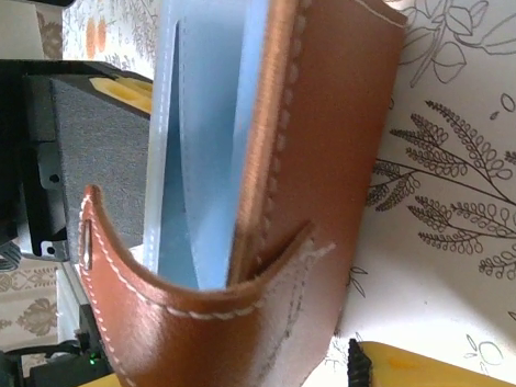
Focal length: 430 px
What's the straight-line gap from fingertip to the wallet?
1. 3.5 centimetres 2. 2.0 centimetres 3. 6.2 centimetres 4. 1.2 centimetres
3. 6.2 centimetres
